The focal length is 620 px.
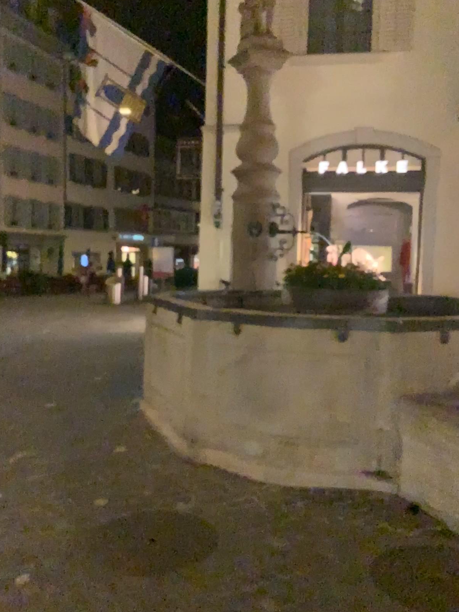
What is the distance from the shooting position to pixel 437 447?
3548mm

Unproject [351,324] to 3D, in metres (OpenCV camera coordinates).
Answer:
(0.79, 0.12, 4.03)

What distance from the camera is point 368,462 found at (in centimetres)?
405

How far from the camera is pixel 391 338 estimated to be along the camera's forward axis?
3999mm

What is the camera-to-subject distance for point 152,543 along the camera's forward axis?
3.28 metres

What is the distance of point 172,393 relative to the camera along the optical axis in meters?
4.68

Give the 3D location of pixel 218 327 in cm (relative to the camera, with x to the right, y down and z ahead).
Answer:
(-8, 15, 442)

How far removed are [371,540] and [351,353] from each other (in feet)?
3.87

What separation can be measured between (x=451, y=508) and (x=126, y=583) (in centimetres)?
181

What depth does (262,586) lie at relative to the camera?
114 inches

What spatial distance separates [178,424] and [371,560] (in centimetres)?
191

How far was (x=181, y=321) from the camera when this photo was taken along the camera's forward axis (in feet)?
15.3

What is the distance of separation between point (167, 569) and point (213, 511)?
0.66m

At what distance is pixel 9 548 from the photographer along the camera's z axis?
325 centimetres

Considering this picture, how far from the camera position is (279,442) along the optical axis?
4.16 metres

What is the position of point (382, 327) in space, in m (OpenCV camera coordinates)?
(0.99, 0.14, 4.01)

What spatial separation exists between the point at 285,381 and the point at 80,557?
1.68 meters
